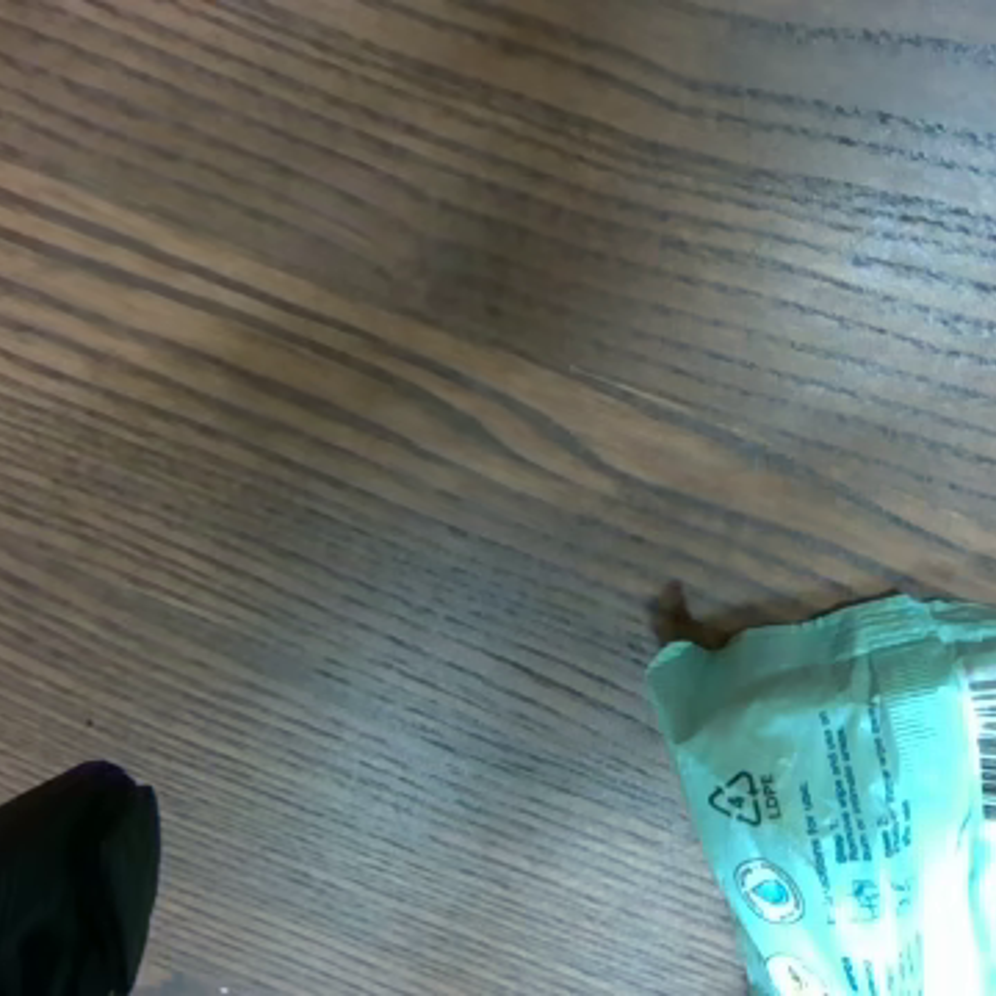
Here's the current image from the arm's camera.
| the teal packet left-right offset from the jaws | 0.05 m to the right |
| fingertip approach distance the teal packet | 0.04 m |
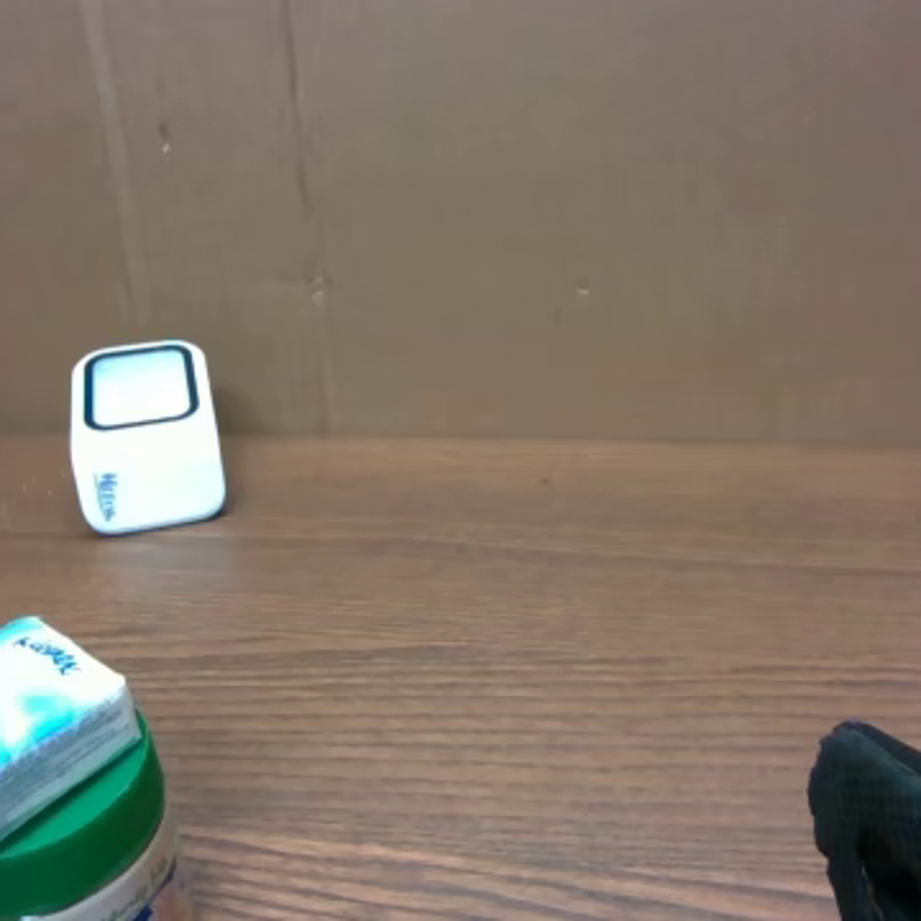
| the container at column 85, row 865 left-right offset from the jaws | 0.09 m to the left |
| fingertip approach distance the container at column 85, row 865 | 0.08 m |
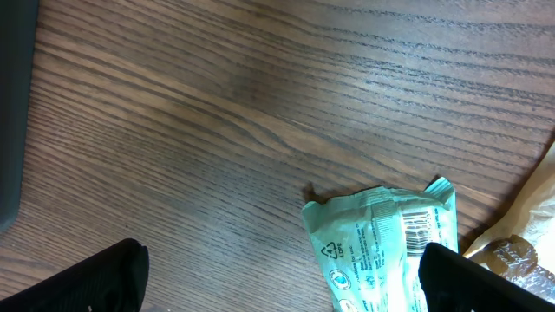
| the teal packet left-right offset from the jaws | 0.05 m to the right |
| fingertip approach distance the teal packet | 0.04 m |
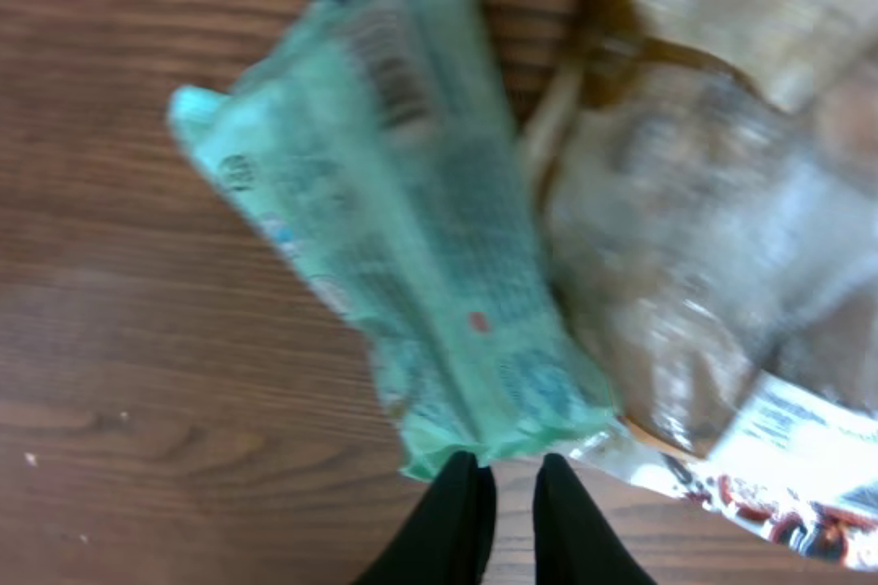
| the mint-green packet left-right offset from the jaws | 0.03 m to the left |
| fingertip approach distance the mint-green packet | 0.05 m |
